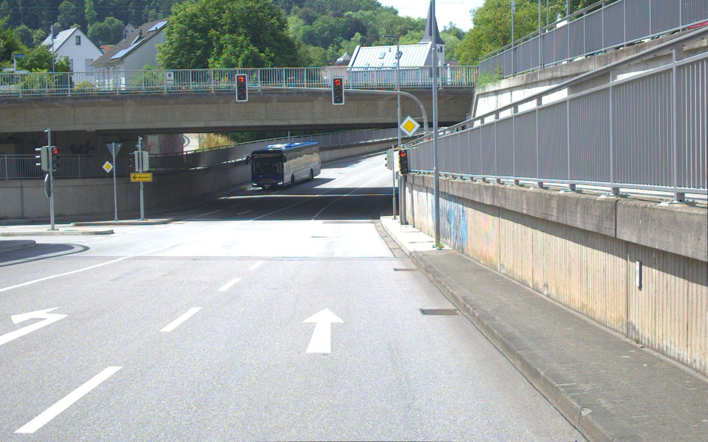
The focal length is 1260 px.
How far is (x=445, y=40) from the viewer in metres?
31.7

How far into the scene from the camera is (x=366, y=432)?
8.01 meters

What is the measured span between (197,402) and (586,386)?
9.21ft

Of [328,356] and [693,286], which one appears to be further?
[328,356]

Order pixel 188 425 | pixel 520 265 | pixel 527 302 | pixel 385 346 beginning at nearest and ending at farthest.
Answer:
pixel 188 425 < pixel 385 346 < pixel 527 302 < pixel 520 265

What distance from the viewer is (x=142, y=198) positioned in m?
72.5

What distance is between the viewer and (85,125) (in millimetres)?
66208

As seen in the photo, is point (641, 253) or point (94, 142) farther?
point (94, 142)

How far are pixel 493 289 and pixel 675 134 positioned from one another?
315 inches

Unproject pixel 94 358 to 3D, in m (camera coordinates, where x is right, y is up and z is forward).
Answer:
(-2.37, -1.30, 11.67)

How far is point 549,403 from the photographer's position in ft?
30.2

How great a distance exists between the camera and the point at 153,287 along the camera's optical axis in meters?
20.2

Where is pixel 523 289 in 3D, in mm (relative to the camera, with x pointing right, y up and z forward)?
(2410, -1017, 17758)

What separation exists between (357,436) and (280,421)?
68 cm

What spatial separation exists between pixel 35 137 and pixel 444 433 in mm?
70294

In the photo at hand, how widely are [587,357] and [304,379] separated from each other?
2.38m

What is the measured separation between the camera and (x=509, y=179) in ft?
72.2

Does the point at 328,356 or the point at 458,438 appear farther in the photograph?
the point at 328,356

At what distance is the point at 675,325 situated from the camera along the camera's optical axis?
1018 centimetres

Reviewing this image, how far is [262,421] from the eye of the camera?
8.42 m

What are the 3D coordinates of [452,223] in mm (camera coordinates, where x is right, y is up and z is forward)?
(2799, -191, 35004)

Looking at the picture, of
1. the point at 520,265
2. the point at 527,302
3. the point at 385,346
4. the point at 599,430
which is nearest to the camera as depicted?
the point at 599,430

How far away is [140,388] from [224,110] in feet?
191
